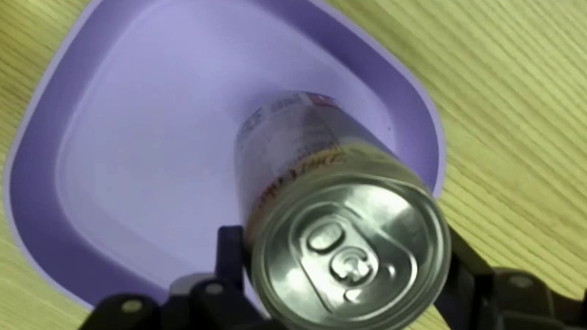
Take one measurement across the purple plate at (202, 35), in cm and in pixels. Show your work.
Actual span ~ 18.0 cm
Opposite edges: (3, 189), (377, 43)
Span in pixels = sqrt((377 - 3)**2 + (189 - 43)**2) = 401 px
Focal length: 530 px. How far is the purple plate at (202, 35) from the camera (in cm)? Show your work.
Depth = focal length * actual span / span in pixels = 530 * 18.0 / 401 = 23.8 cm
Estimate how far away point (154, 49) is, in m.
0.25
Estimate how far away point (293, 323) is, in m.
0.15
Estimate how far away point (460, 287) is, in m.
0.14
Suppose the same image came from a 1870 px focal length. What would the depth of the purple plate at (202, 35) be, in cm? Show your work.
Depth = focal length * actual span / span in pixels = 1870 * 18.0 / 401 = 83.9 cm
